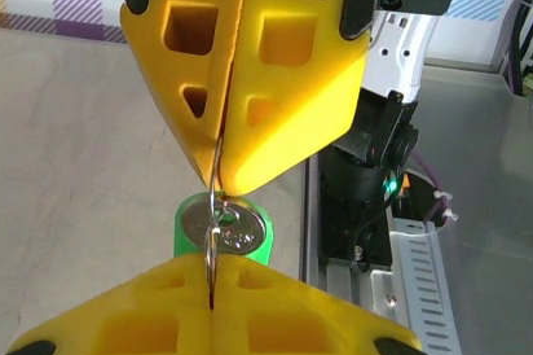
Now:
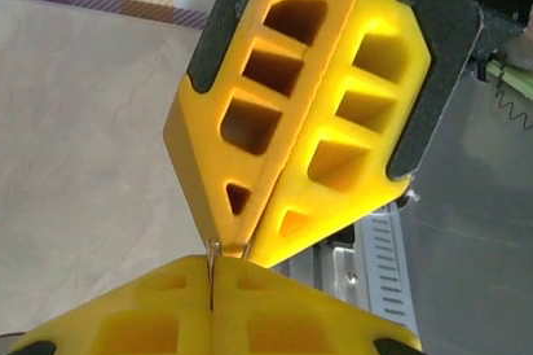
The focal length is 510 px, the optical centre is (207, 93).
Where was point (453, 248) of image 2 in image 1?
[495, 268]
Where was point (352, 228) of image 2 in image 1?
[389, 250]
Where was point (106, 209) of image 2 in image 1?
[144, 237]
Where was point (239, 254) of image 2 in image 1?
moved
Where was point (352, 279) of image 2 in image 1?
[391, 302]
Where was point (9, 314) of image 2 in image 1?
hidden
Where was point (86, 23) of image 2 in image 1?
[119, 58]
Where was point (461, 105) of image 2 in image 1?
[497, 121]
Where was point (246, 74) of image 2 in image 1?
moved
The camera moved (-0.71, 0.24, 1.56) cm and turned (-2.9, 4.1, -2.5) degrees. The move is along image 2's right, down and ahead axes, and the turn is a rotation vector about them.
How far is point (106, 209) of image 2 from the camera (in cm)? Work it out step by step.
Match in image 1: (144, 237)
Lens distortion: small
Without the rotation = (144, 237) rotated by (2.9, -4.1, 2.5) degrees = (102, 207)
Disparity in x = 102 − 106 = -4 px, too small to triangulate
Depth ≈ 49.3 cm
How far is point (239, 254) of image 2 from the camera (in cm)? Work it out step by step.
Match in image 1: it moved, so can't triangulate
Depth ≈ 9.7 cm
